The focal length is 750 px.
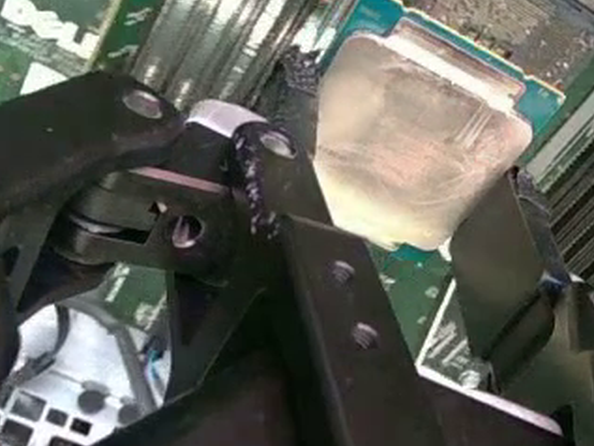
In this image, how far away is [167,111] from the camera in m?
0.108

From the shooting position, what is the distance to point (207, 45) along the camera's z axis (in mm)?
197

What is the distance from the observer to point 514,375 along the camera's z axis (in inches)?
4.57

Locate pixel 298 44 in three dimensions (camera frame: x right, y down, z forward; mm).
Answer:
(1, -47, 195)

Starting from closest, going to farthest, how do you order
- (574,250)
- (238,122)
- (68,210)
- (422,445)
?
1. (422,445)
2. (68,210)
3. (238,122)
4. (574,250)

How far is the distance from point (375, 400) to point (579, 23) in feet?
0.476

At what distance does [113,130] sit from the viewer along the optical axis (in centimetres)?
9.7

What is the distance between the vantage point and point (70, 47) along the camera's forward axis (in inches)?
8.04

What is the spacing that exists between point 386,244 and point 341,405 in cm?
9.5

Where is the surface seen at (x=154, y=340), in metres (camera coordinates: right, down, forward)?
(-0.047, 0.039, 0.254)

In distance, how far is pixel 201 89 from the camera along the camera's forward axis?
0.674 feet

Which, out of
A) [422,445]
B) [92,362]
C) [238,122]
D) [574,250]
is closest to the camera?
[422,445]

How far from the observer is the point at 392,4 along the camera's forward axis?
0.132 m

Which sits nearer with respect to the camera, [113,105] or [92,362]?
[113,105]

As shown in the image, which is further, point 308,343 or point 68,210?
point 68,210

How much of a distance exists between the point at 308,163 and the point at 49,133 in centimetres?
3.9

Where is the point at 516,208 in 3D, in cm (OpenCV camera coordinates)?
(4.2, -0.3, 14.0)

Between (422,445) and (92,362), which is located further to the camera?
(92,362)

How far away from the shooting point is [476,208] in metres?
0.152

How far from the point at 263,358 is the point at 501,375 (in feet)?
0.184

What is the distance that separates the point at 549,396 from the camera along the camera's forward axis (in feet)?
0.334

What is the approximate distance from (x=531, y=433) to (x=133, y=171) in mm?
60

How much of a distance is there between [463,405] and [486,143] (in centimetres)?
6.9
